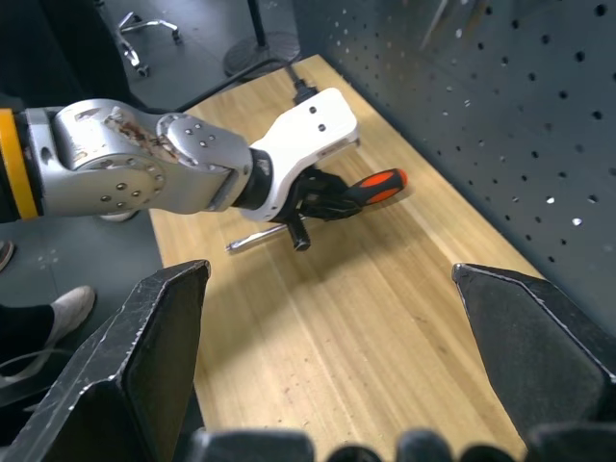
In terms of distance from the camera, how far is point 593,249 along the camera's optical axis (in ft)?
0.872

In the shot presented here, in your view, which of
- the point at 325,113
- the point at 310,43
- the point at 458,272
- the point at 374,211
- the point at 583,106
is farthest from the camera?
the point at 310,43

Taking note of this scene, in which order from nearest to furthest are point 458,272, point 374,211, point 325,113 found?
point 458,272 → point 325,113 → point 374,211

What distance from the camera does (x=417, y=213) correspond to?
35.9 centimetres

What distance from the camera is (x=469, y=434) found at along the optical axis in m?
0.250

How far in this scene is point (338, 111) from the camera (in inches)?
11.27

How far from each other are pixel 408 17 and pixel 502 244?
223mm

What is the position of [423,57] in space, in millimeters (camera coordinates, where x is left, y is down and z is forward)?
(-112, -163, 353)

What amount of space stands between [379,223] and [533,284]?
0.285 m

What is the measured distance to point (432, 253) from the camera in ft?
1.089

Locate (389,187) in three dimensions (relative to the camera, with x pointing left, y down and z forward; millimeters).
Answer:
(-83, -42, 368)

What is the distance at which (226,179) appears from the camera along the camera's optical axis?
0.279 metres

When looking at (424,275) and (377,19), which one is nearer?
(424,275)

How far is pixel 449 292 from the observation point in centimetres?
31.0

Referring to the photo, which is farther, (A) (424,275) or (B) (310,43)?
(B) (310,43)

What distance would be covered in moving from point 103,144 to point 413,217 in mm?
263

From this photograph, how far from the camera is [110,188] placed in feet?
0.736

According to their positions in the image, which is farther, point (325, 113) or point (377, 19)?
point (377, 19)

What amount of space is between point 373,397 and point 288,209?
159 mm

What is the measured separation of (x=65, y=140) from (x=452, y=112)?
1.010 feet

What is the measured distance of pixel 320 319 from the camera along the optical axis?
0.318m

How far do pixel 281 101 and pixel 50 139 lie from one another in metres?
0.324

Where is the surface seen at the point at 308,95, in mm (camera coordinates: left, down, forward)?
(-4, -113, 317)
